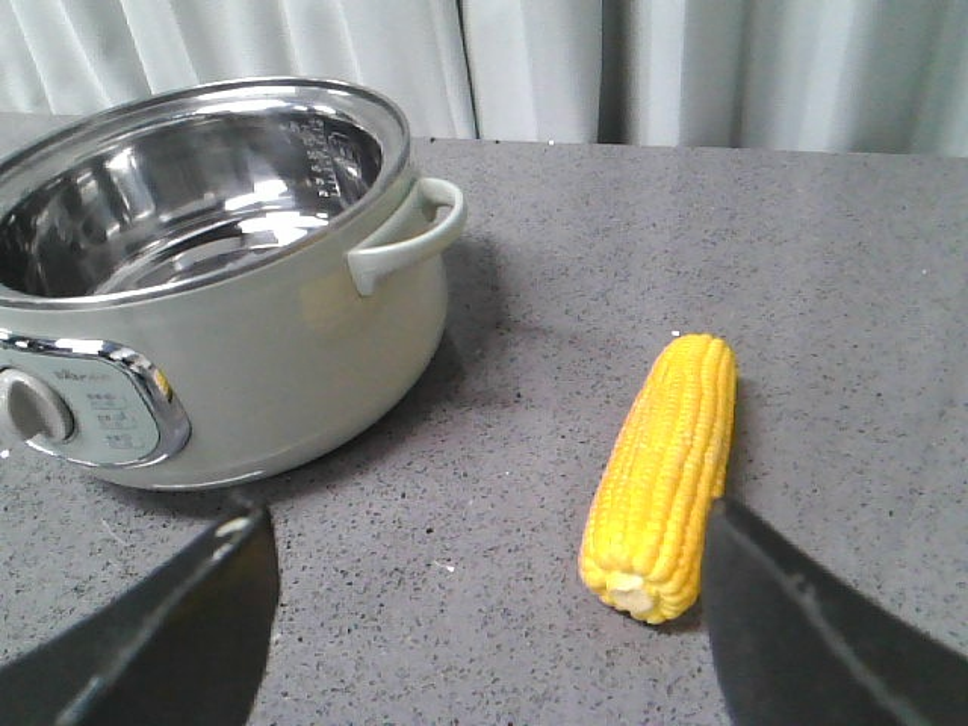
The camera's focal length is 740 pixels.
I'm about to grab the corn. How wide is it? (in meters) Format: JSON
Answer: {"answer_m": 0.049}
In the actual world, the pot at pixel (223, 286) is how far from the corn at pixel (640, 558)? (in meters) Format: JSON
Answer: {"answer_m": 0.199}
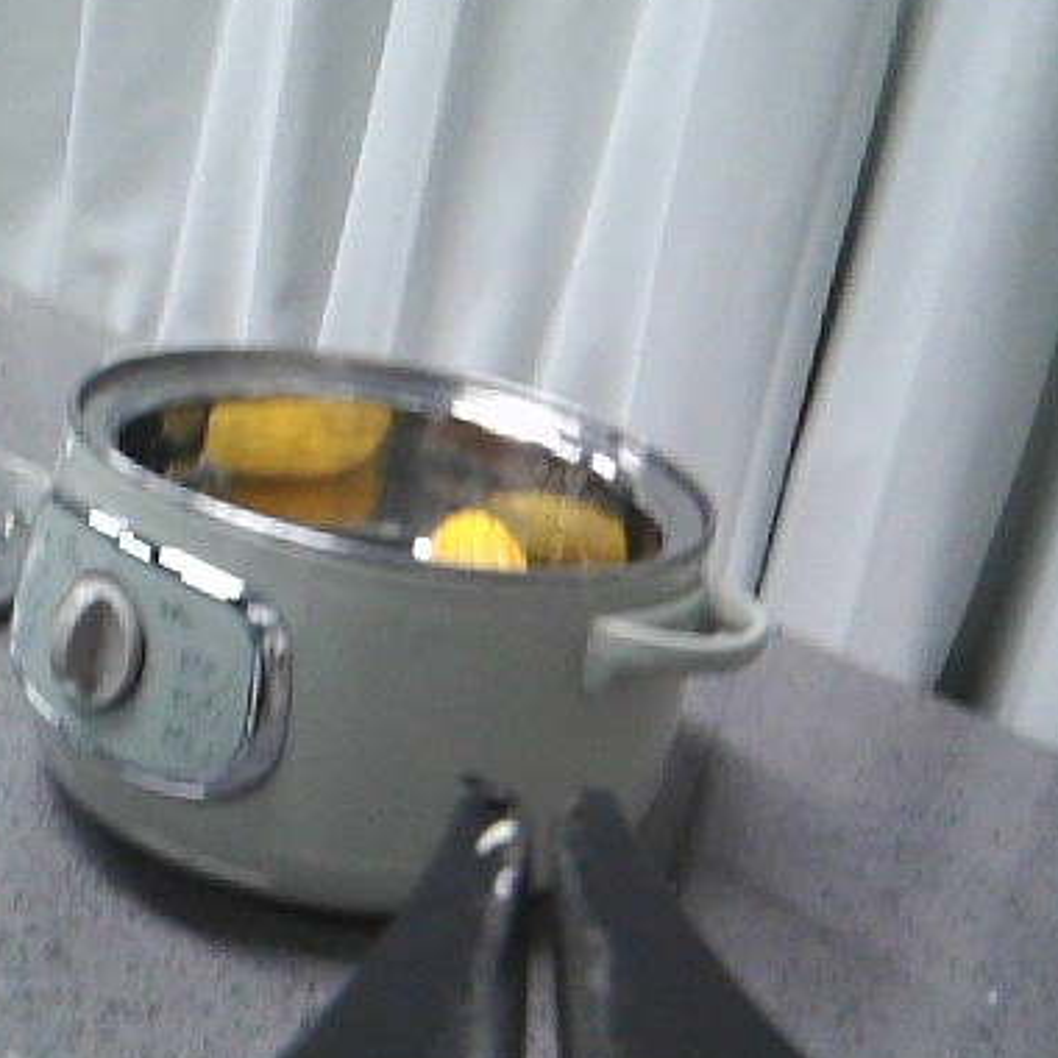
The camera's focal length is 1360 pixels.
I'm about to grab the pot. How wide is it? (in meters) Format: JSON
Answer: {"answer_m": 0.223}
